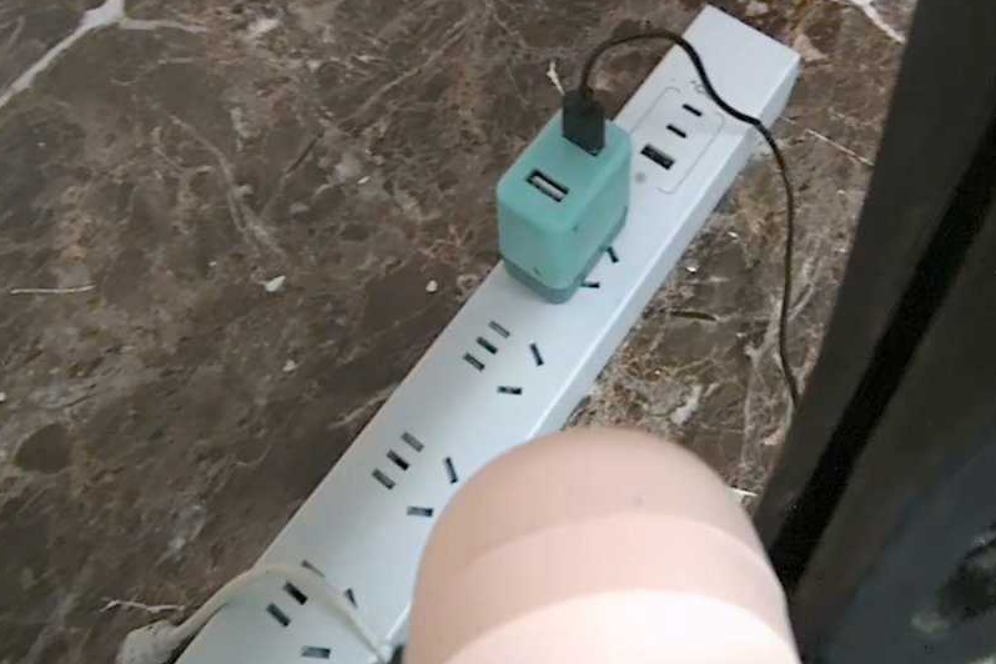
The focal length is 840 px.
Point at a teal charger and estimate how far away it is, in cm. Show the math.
Position in the image: (568, 186)
Edge pixels: (513, 271), (617, 125)
Size in pixels = sqrt((617 - 513)^2 + (271 - 125)^2) = 179 px
Real size ≈ 5.3 cm
Depth = focal length * real size / size in pixels = 840 * 5.3 / 179 = 24.9 cm
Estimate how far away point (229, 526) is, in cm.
26.7
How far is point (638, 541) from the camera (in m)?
0.080
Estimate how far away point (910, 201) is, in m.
0.086
